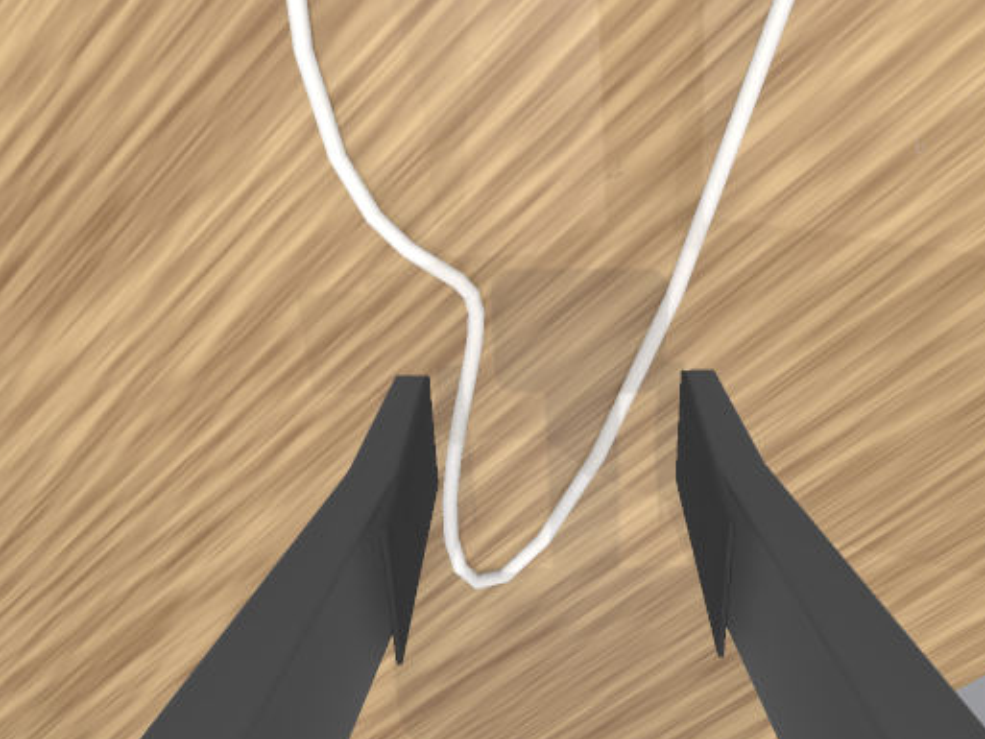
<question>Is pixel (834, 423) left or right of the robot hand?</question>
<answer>Right.</answer>
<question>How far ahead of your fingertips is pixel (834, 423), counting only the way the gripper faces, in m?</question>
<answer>0.040 m.</answer>
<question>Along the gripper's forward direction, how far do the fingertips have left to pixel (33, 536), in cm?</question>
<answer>4.9 cm.</answer>
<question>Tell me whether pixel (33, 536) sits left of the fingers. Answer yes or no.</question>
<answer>Yes.</answer>
